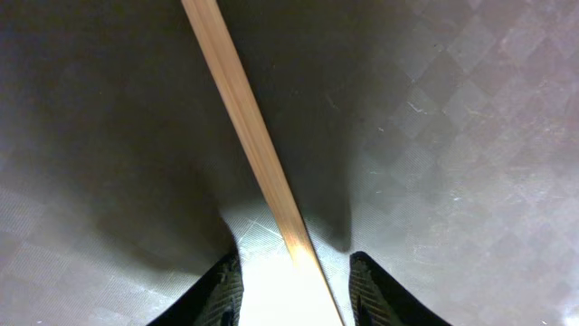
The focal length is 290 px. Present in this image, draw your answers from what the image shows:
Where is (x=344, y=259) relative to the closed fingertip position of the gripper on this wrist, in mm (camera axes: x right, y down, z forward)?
(19, 0, 9)

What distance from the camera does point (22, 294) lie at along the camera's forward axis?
8.5cm

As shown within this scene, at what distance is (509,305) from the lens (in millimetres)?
133

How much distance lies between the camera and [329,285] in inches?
4.20

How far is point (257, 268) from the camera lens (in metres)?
0.098

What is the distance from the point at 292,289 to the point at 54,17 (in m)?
0.101

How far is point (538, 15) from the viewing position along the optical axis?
0.086m

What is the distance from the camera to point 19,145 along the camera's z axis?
2.80 inches

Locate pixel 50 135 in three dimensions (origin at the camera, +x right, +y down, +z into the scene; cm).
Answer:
(-6.0, -0.7, 7.2)

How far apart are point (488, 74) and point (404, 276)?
0.252ft

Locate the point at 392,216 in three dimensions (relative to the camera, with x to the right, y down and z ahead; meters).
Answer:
(0.035, 0.018, 0.101)

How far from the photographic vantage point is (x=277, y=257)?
3.85 inches

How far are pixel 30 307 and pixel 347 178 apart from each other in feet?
0.337

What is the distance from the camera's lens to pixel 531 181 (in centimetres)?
10.9

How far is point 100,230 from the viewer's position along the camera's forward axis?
0.271ft

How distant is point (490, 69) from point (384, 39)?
0.037m

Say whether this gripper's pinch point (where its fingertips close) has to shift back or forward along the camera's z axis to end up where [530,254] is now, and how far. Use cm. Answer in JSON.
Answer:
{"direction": "forward", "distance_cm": 2.8}

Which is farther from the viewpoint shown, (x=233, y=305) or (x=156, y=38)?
(x=233, y=305)

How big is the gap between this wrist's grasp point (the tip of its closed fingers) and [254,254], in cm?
1.2

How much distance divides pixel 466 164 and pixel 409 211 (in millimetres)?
25

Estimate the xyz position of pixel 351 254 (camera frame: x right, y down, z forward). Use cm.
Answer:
(2.1, 3.2, 10.3)

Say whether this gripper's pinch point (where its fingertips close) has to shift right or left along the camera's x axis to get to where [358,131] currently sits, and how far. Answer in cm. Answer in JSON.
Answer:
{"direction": "right", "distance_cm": 2.1}

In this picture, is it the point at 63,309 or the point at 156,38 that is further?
the point at 63,309

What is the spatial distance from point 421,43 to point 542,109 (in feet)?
0.175

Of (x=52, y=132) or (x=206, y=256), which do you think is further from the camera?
(x=206, y=256)
